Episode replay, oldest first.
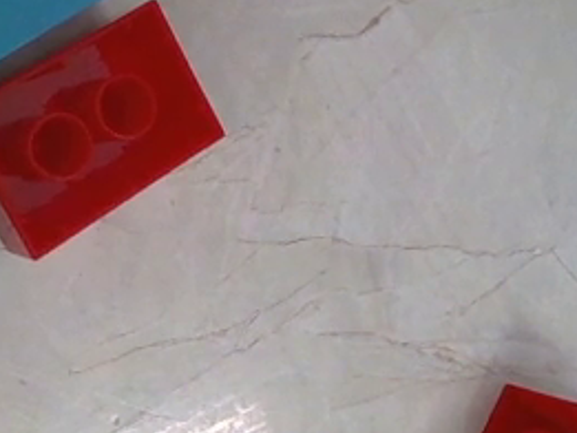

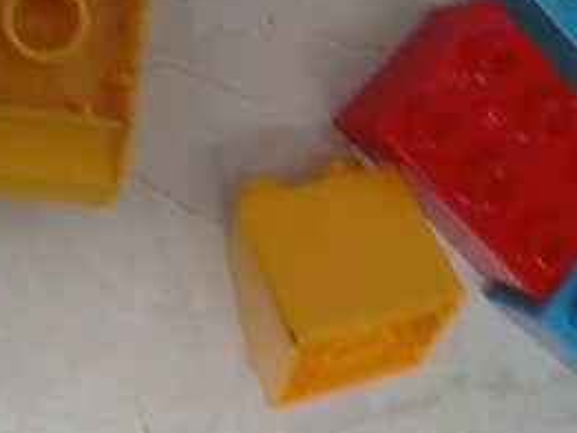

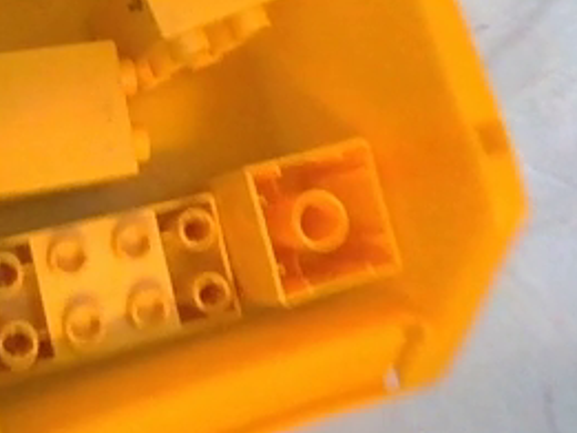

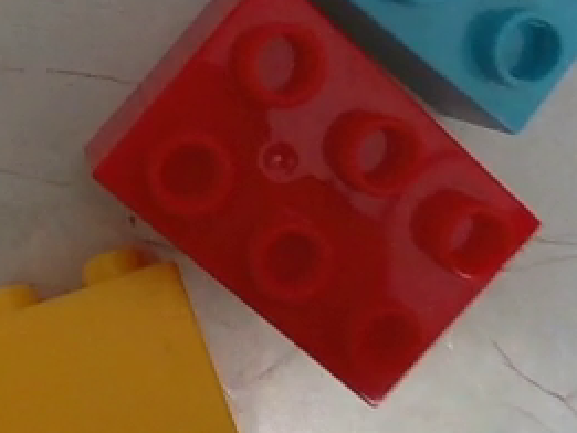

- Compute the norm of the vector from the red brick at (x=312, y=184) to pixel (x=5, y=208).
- 4.2 cm
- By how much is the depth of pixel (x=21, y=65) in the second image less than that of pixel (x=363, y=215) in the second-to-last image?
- 7.9 cm
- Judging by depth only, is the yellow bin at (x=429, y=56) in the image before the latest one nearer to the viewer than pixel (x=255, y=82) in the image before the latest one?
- yes
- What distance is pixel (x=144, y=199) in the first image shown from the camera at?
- 19.5 cm
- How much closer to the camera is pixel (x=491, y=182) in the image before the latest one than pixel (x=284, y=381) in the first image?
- 3.7 cm
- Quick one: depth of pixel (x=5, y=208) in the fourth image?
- 11.5 cm
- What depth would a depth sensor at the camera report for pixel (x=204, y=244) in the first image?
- 20.4 cm
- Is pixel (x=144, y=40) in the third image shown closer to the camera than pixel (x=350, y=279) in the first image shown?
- yes
